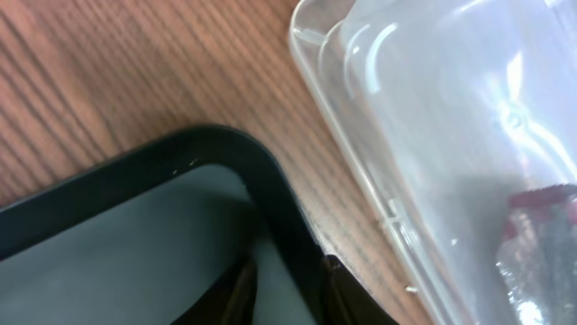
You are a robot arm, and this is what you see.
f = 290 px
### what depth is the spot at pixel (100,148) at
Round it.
12 centimetres.

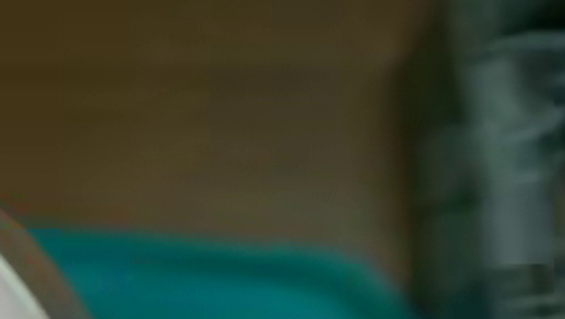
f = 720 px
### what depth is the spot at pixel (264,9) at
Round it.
35 centimetres.

